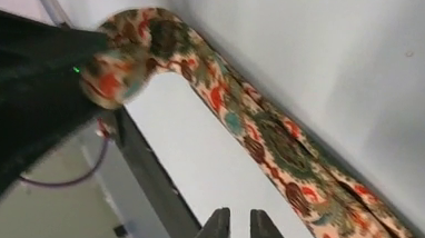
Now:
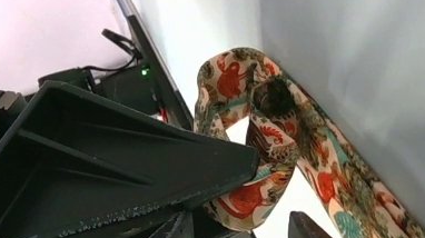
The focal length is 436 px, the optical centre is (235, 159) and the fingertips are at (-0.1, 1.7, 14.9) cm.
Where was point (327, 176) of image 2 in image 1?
[216, 89]
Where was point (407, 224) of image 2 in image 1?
[262, 102]
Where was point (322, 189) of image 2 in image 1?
[214, 102]
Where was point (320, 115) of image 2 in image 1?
[211, 48]
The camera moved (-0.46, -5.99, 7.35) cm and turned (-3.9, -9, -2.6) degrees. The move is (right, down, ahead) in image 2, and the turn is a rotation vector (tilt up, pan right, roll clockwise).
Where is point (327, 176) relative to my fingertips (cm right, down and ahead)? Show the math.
Match in image 1: (216, 89)
Lens distortion: small
Corrected for the turn = (216, 89) rotated by (3.9, 9, 2.6) degrees = (289, 58)
Disparity in y = 58 - 176 = -118 px
Pixels from centre = 58 - 159 = -101 px
Depth = (focal length · move down - pixels from centre · move ahead) / disparity = (436 · (-5.99) - (-101) · 7.35) / (-118) = (-2611.64 - (-742.35)) / (-118) = -1869.29 / (-118) = 15.8 cm
Right of the camera = (x - centre x) · depth / focal length = (327 - 235) · 15.8 / 436 = 3.3 cm
Down from the camera = (y - centre y) · depth / focal length = (176 - 159) · 15.8 / 436 = 0.6 cm
Offset = (right, down, depth) - fingertips = (3.3, 0.6, 15.8) - (-0.1, 1.7, 14.9) = (3.4, -1.1, 0.9) cm
Would the fingertips close on that exact spot? maybe
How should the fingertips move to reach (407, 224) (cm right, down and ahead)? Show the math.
Match in image 1: (262, 102)
Lens distortion: small
Corrected for the turn = (262, 102) rotated by (3.9, 9, 2.6) degrees = (336, 73)
Disparity in y = 73 - 224 = -151 px
Pixels from centre = 73 - 159 = -86 px
Depth = (focal length · move down - pixels from centre · move ahead) / disparity = (436 · (-5.99) - (-86) · 7.35) / (-151) = (-2611.64 - (-632.1)) / (-151) = -1979.54 / (-151) = 13.1 cm
Right of the camera = (x - centre x) · depth / focal length = (407 - 235) · 13.1 / 436 = 5.2 cm
Down from the camera = (y - centre y) · depth / focal length = (224 - 159) · 13.1 / 436 = 2.0 cm
Offset = (right, down, depth) - fingertips = (5.2, 2.0, 13.1) - (-0.1, 1.7, 14.9) = (5.3, 0.3, -1.8) cm
Would the fingertips close on that exact spot? no
